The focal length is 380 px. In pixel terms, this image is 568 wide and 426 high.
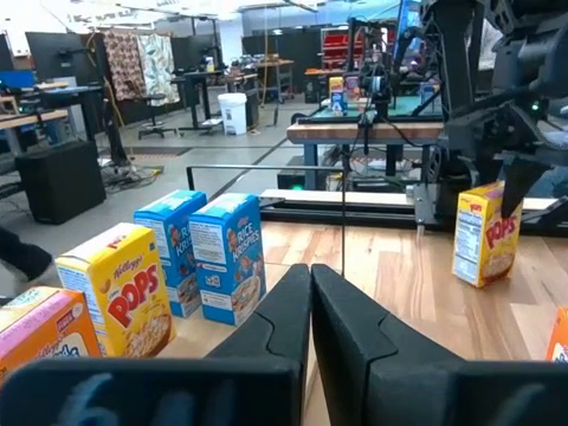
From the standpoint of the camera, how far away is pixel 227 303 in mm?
392

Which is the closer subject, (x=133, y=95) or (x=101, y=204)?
(x=101, y=204)

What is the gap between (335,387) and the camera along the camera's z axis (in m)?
0.078

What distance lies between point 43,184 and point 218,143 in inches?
97.19

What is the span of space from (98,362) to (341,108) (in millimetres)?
2186

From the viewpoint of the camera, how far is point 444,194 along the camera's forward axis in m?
0.667

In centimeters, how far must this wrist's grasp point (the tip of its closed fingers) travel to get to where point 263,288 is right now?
34.0

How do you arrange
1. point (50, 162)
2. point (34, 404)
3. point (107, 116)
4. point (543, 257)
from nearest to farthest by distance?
point (34, 404)
point (543, 257)
point (50, 162)
point (107, 116)

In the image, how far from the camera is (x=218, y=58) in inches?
205.67

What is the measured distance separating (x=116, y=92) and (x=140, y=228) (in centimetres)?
499.7

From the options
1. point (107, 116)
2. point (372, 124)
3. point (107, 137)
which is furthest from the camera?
point (107, 137)

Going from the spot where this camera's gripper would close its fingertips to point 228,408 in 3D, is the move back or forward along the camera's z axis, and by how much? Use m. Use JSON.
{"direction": "back", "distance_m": 0.074}

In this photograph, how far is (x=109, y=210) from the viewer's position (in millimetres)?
3503

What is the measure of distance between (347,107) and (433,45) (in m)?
1.475

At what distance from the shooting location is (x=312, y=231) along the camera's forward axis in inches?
28.32

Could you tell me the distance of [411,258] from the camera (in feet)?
1.975

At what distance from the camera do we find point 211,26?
5220 millimetres

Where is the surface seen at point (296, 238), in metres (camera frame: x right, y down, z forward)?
(0.022, 0.046, 0.696)

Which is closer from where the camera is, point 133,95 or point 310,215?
point 310,215

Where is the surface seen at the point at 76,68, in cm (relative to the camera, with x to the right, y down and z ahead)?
(-249.7, -174.3, 455.0)

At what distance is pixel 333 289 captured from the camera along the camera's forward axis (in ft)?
0.287

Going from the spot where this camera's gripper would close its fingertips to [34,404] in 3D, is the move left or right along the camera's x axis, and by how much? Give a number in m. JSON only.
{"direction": "left", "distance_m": 0.032}

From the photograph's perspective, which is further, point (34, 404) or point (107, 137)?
point (107, 137)

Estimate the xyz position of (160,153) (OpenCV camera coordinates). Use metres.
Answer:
(-1.672, -0.807, 5.160)

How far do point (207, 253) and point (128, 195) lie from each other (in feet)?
12.413

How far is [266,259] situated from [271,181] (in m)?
3.236

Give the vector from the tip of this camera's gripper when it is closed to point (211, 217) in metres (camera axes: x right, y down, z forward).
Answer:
(-0.078, -0.016, 0.256)
